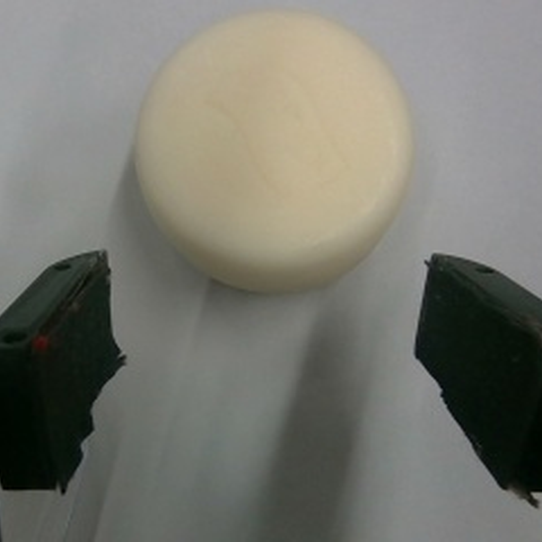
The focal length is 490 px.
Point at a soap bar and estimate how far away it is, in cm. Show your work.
Location: (274, 145)
Edges: (178, 51), (374, 248)
Size in pixels = √((374 − 178)² + (248 − 51)²) = 278 px
Physical size ≈ 6.4 cm
Depth = focal length × physical size ÷ size in pixels = 490 × 6.4 ÷ 278 = 11.3 cm
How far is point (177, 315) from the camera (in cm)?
14.1
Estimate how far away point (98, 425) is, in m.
0.14
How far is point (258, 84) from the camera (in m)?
0.11
